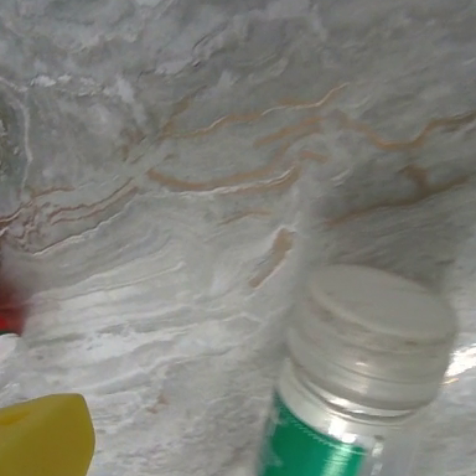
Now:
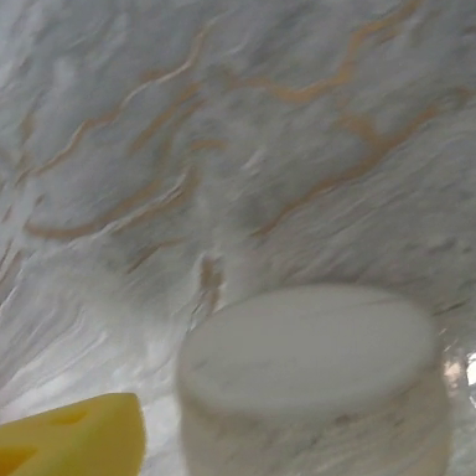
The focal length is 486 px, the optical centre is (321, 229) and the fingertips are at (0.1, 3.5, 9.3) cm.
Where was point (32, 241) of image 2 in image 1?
[150, 183]
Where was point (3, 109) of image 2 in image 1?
[166, 88]
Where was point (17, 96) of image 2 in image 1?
[183, 83]
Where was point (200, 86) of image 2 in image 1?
[322, 119]
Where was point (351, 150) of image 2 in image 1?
[407, 188]
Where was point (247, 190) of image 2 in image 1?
[330, 193]
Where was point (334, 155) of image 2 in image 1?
[394, 188]
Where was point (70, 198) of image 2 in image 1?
[194, 162]
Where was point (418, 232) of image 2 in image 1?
[433, 249]
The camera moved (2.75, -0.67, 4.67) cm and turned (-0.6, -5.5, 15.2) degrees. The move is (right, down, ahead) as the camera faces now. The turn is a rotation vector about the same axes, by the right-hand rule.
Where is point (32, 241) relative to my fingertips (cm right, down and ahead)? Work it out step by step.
In image 1: (150, 183)
Lens distortion: small
Corrected for the turn = (150, 183) rotated by (0.6, 5.5, -15.2) degrees = (194, 218)
Parallax in x = 194 - 32 = 162 px
Pixels from centre = 194 - 321 = -127 px
Depth = (focal length × move right - pixels from centre × move ahead) / parallax = (486 × 2.75 - (-127) × 4.67) / 162 = (1336.5 - (-593.09)) / 162 = 1929.59 / 162 = 11.9 cm
Right of the camera = (x - centre x) × depth / focal length = (32 - 321) × 11.9 / 486 = -7.1 cm
Down from the camera = (y - centre y) × depth / focal length = (241 - 229) × 11.9 / 486 = 0.3 cm
Offset = (right, down, depth) - fingertips = (-7.1, 0.3, 11.9) - (0.1, 3.5, 9.3) = (-7.2, -3.2, 2.6) cm
Between the fingers? no
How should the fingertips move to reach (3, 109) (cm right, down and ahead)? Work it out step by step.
In image 1: (166, 88)
Lens distortion: small
Corrected for the turn = (166, 88) rotated by (0.6, 5.5, -15.2) degrees = (184, 125)
Parallax in x = 184 - 3 = 181 px
Pixels from centre = 184 - 321 = -137 px
Depth = (focal length × move right - pixels from centre × move ahead) / parallax = (486 × 2.75 - (-137) × 4.67) / 181 = (1336.5 - (-639.79)) / 181 = 1976.29 / 181 = 10.9 cm
Right of the camera = (x - centre x) × depth / focal length = (3 - 321) × 10.9 / 486 = -7.1 cm
Down from the camera = (y - centre y) × depth / focal length = (109 - 229) × 10.9 / 486 = -2.7 cm
Offset = (right, down, depth) - fingertips = (-7.1, -2.7, 10.9) - (0.1, 3.5, 9.3) = (-7.2, -6.2, 1.6) cm
Between the fingers? no
